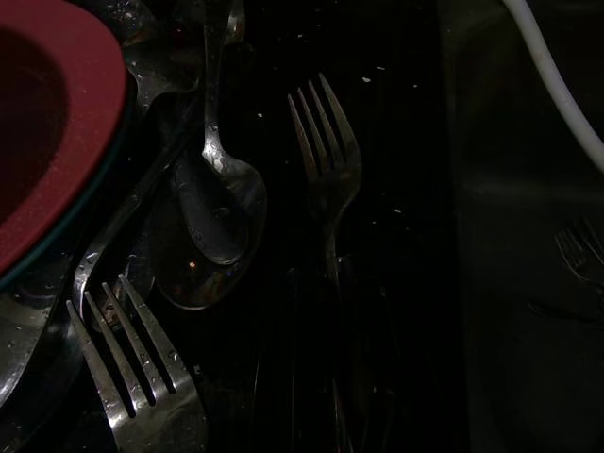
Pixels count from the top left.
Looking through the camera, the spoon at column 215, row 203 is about 0.139 m away.
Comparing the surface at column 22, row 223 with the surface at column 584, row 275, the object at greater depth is the surface at column 584, row 275.
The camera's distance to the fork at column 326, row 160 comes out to 0.136 m.
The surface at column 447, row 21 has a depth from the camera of 0.264 m.
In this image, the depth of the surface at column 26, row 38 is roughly 0.174 m.
